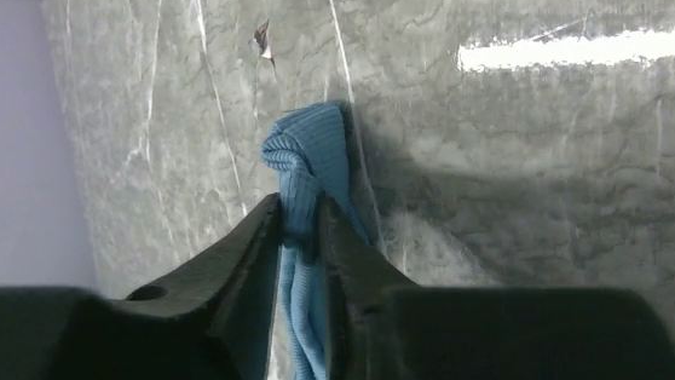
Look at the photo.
How far apart are the jaw tips and the cloth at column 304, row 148? Use cm. A rough figure will do. Leave out the unit.
2
